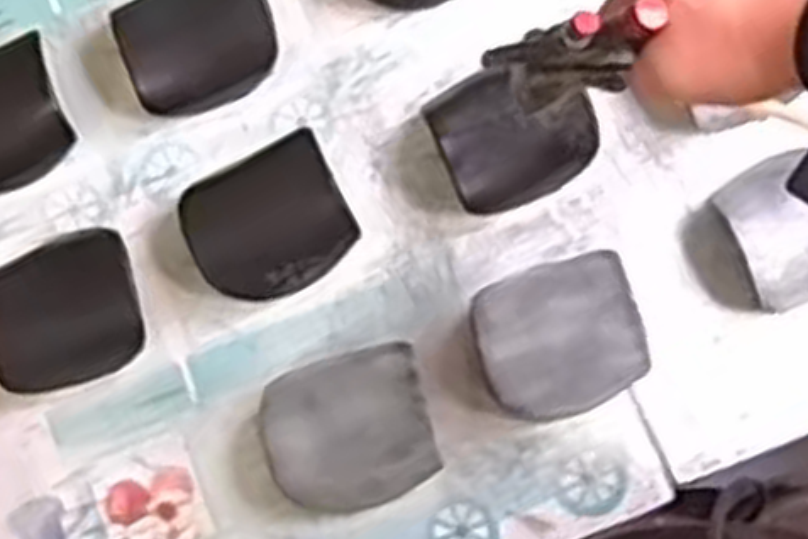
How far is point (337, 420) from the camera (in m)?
0.710
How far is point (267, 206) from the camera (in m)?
0.747
